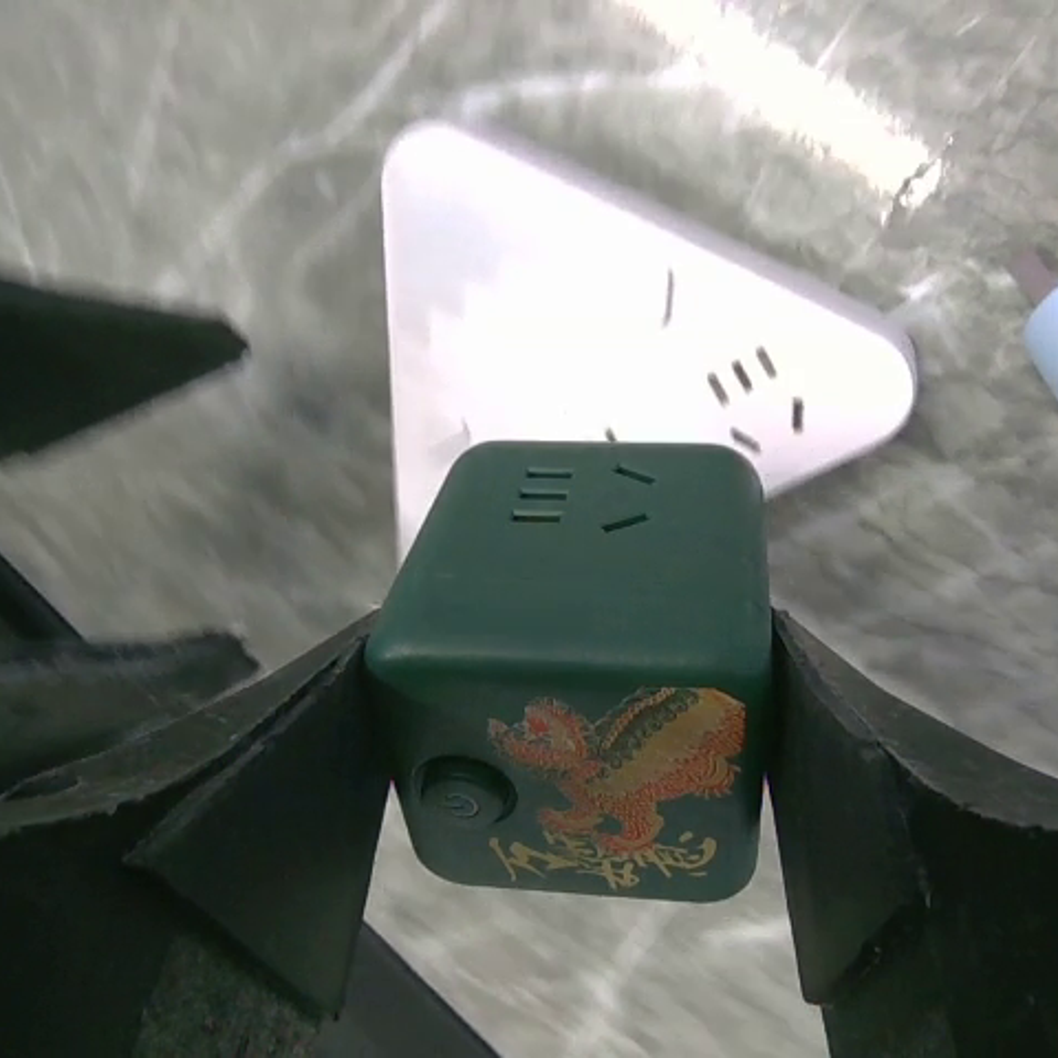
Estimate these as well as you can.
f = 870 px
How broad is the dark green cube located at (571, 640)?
5.4 centimetres
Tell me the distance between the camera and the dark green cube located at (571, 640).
11.4 centimetres
